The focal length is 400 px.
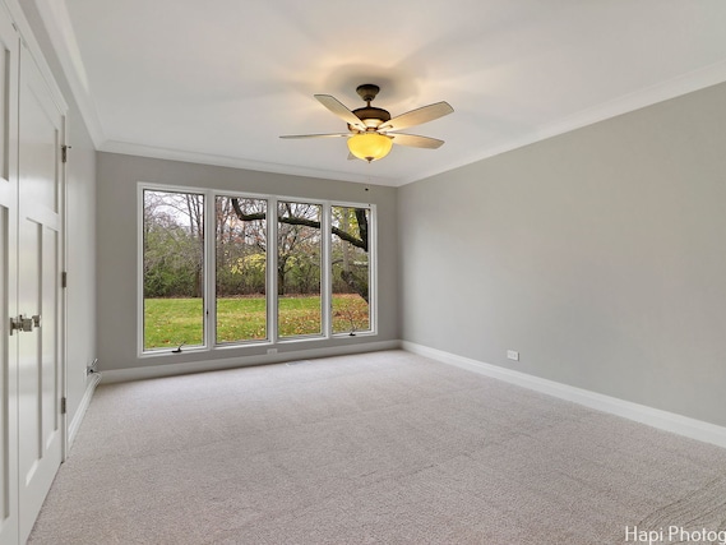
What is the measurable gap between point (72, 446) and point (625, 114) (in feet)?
16.4

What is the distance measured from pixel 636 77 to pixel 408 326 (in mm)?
4105

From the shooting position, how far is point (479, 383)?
14.2 ft

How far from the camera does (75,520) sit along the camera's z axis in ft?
6.60

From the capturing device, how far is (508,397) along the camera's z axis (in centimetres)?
386

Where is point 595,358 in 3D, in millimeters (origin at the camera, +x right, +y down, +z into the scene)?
(2112, 777, 3569)

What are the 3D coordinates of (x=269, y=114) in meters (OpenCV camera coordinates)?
(-0.85, -1.44, 3.60)

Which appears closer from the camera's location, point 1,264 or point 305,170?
point 1,264

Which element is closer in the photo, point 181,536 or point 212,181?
point 181,536

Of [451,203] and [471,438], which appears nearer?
[471,438]

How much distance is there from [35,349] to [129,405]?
6.56ft

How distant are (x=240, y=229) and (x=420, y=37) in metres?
3.51

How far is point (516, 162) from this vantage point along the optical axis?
4.32 meters

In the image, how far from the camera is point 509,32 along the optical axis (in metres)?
2.40

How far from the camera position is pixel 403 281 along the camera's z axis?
20.2 feet

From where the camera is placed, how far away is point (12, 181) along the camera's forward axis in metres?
1.64

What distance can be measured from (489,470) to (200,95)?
3498 mm

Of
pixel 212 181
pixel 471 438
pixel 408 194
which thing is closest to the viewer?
pixel 471 438

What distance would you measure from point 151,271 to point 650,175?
5.14 meters

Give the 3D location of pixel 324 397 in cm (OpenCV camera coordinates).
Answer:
(-37, 123, 388)

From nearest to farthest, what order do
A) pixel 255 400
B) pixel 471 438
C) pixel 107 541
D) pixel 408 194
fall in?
pixel 107 541, pixel 471 438, pixel 255 400, pixel 408 194

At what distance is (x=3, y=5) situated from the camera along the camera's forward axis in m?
1.57

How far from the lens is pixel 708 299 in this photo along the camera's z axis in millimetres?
2846
